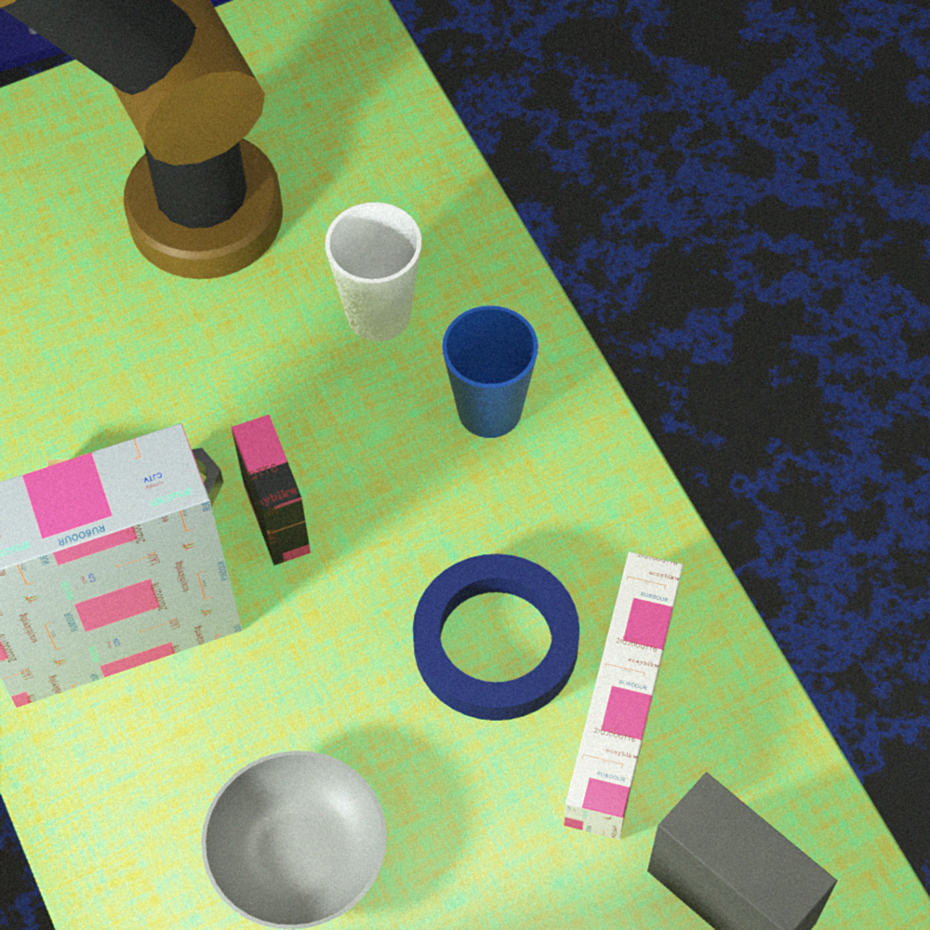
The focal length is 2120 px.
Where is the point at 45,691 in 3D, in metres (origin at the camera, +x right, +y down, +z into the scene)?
(-0.281, 0.152, 1.420)

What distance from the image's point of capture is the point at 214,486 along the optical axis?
1.487 m

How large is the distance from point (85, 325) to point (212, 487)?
0.179m

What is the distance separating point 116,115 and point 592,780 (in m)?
0.665

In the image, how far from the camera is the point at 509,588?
145.5 cm

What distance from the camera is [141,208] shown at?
157.4cm

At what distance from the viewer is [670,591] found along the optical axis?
55.67 inches

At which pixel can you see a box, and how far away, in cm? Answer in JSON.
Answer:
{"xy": [736, 865], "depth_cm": 127.5}

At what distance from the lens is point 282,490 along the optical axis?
1404mm

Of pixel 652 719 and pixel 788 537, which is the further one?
pixel 788 537

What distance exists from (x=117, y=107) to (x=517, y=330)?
1.332ft

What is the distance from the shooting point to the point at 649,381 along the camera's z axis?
100.50 inches

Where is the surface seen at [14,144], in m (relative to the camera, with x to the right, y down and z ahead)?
(-0.349, -0.248, 1.645)

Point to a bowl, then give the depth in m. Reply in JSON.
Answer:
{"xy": [293, 840], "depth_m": 1.378}

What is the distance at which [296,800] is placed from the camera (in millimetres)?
1390

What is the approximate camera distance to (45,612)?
1323mm

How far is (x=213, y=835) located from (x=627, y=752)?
271 mm

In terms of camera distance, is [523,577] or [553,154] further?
[553,154]

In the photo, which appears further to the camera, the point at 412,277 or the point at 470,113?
the point at 470,113
